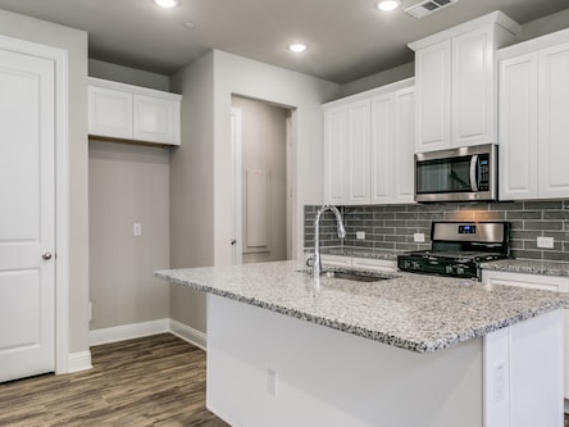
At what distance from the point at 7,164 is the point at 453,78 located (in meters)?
3.46

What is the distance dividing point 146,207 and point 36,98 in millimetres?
1500

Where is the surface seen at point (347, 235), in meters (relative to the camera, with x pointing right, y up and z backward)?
(0.74, -0.26, -5.04)

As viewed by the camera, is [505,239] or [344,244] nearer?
[505,239]

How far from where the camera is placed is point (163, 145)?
4499 mm

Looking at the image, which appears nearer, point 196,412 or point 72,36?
point 196,412

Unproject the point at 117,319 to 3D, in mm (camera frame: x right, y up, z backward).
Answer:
(-1672, -1070, -4373)

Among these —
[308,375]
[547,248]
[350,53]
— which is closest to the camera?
[308,375]

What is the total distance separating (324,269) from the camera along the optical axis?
254cm

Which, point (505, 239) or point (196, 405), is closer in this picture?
point (196, 405)

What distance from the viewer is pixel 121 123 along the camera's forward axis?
4.08 meters

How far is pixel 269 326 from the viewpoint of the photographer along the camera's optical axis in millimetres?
2207

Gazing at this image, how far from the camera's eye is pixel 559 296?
165cm

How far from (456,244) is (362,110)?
161 centimetres

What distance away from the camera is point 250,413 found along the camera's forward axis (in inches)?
92.7

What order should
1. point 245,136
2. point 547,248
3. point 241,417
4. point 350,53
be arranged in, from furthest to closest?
1. point 245,136
2. point 350,53
3. point 547,248
4. point 241,417

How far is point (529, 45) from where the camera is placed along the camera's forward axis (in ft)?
10.1

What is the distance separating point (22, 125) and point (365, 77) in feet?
10.8

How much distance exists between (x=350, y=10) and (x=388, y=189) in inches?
64.5

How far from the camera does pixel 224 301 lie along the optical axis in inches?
101

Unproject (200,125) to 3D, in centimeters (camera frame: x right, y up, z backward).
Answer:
(-78, 83, -414)

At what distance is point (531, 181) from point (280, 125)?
2.99 m

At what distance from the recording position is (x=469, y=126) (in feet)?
11.1
